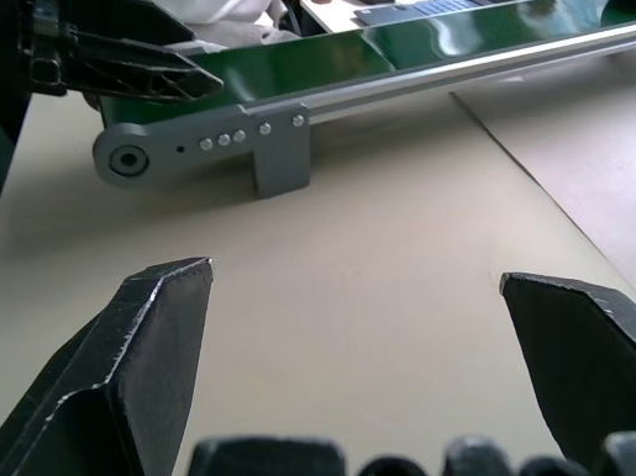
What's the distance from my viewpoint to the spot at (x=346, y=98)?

12.8 in

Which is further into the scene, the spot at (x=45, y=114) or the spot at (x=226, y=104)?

The spot at (x=45, y=114)

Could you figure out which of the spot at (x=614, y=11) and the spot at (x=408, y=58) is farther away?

The spot at (x=614, y=11)

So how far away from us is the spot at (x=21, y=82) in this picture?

9.0 in

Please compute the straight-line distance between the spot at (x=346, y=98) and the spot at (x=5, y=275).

9.1 in

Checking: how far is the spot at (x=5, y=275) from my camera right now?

10.9 in

